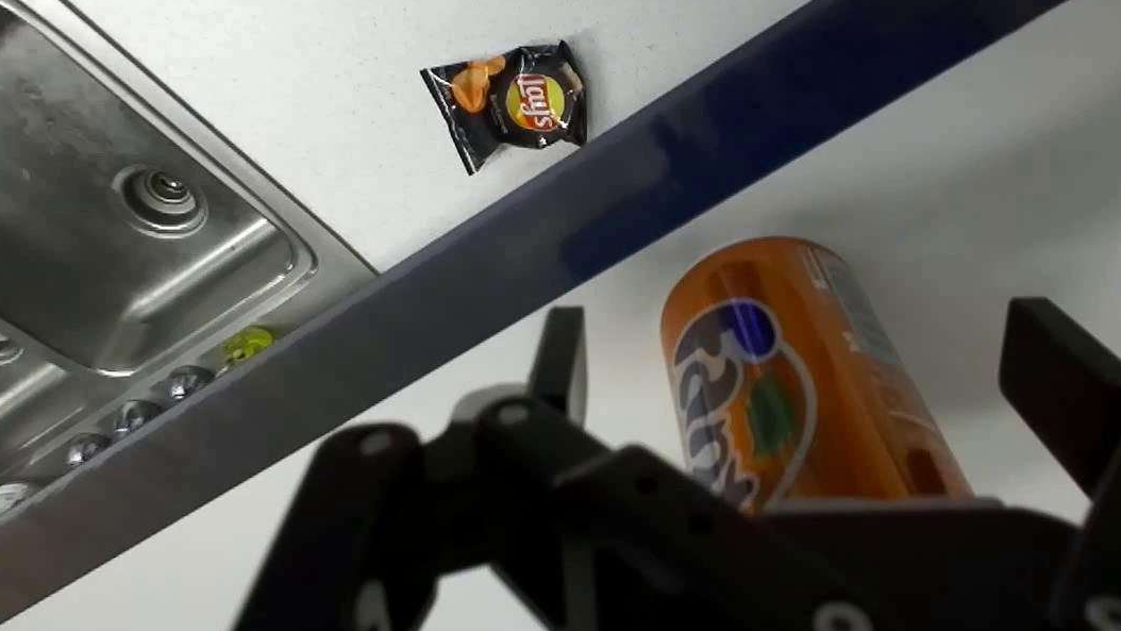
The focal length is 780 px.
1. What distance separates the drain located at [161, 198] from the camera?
94.7 cm
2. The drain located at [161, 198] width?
9.0 cm
